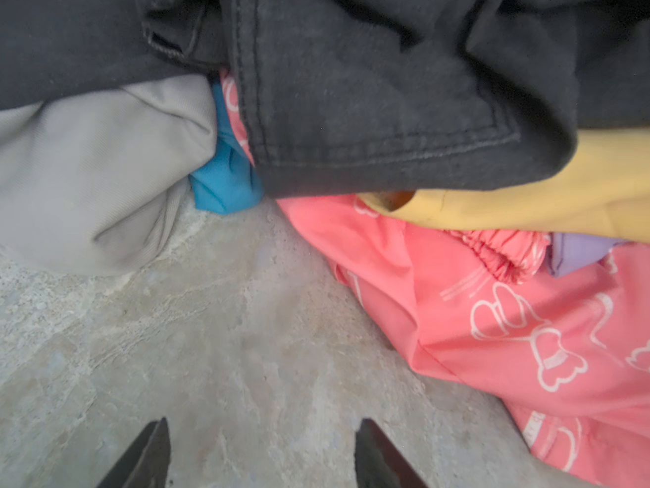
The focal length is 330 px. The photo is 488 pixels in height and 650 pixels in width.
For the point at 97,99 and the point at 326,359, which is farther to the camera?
the point at 326,359

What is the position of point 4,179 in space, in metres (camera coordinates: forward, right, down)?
(0.133, -0.153, -0.029)

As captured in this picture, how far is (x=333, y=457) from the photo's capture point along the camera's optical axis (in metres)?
0.169

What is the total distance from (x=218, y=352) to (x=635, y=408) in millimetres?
203

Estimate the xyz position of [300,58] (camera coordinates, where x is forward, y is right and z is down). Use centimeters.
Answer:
(10.9, -0.9, -5.7)

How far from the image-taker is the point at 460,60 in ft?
0.531

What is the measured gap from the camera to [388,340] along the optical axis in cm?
20.4

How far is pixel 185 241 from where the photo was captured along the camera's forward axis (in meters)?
0.187

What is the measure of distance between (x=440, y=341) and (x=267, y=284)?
3.83 inches

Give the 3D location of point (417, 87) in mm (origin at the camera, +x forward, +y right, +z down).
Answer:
(144, 35, -59)

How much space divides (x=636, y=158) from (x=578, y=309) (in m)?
0.072

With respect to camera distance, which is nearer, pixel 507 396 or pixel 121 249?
pixel 121 249

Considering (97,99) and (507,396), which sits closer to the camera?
(97,99)

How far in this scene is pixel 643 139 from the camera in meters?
0.182

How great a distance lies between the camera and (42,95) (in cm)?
13.0

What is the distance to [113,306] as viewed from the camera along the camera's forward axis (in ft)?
0.523

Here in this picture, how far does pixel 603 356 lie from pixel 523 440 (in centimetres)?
5.9

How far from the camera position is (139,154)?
5.95 inches

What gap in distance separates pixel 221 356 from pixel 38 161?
0.411ft

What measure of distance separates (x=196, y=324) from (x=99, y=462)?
71mm

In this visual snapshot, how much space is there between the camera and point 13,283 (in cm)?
14.7
